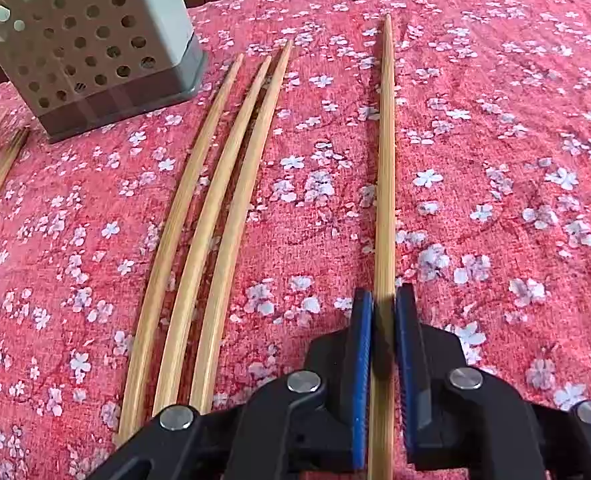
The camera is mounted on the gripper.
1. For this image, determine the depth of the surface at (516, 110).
The depth is 16.4 centimeters.
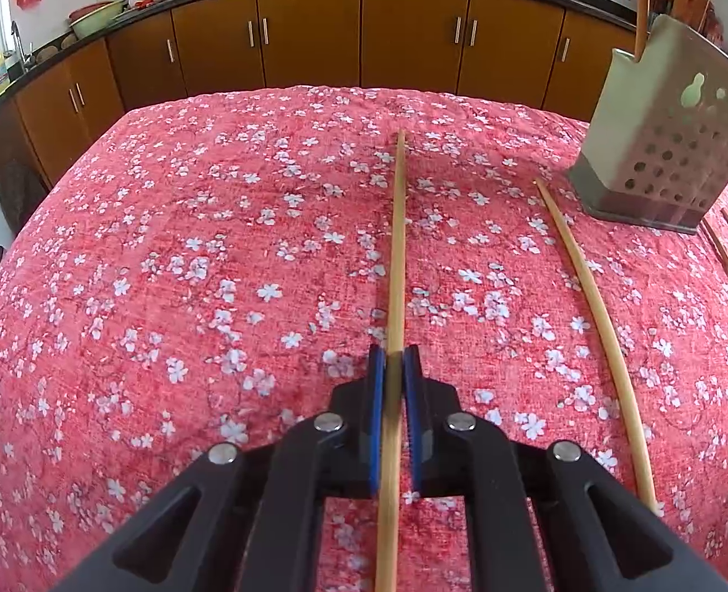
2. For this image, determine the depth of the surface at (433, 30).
The depth is 91.7 centimeters.
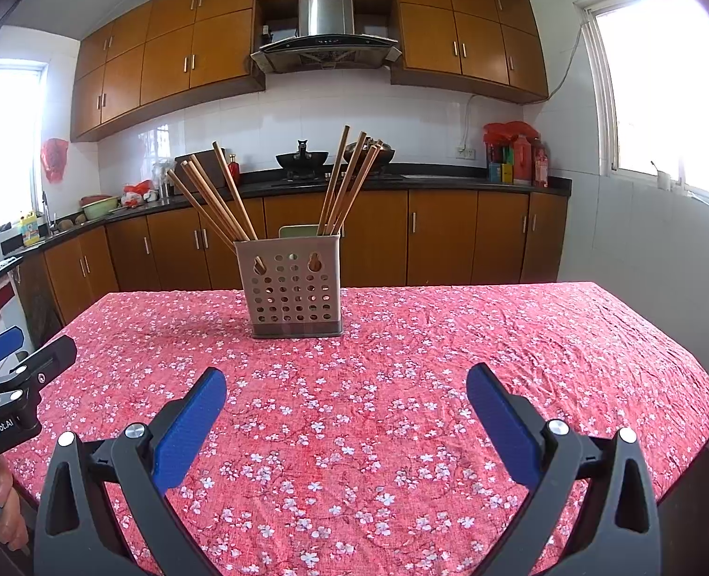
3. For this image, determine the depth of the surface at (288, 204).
The depth is 141.1 centimeters.
